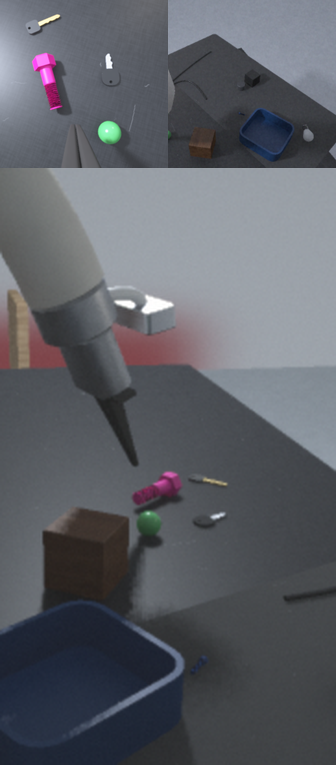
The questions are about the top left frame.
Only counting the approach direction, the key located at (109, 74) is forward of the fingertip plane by 7.9 cm.
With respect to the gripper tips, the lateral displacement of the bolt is 3.0 cm to the left.
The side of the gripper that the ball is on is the right.
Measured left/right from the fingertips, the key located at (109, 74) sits 5.0 cm to the right.
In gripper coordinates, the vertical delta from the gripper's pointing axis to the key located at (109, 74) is 3.3 cm up.
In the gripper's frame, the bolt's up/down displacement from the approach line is 3.1 cm up.
